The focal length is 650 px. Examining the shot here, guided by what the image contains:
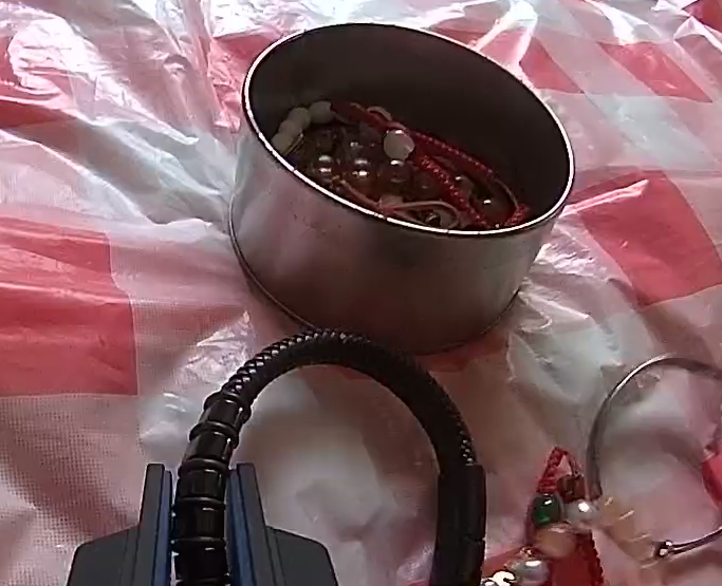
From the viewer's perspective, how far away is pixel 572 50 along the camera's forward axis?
310mm

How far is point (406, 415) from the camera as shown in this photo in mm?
165

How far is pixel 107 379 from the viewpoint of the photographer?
0.134 m

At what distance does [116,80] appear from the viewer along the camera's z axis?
0.209m

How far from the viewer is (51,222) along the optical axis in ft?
0.509

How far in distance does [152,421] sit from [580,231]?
0.162 m

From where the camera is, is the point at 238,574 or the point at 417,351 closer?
the point at 238,574

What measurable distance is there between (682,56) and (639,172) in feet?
0.520

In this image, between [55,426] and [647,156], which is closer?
[55,426]

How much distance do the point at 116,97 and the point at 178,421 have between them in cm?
12.3

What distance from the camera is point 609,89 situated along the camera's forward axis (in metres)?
0.292

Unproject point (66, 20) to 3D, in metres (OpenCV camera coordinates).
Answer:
(-0.109, -0.109, 0.220)

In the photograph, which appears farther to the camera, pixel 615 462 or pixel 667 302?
pixel 667 302

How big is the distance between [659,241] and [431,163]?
97mm

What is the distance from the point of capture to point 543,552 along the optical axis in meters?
0.150

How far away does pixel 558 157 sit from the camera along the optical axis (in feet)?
0.614

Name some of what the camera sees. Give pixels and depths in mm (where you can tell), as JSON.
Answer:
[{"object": "black bracelet", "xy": [449, 421]}, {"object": "metal tin", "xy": [391, 268], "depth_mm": 159}]

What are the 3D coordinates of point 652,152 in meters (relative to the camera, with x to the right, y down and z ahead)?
(0.131, -0.060, 0.262)
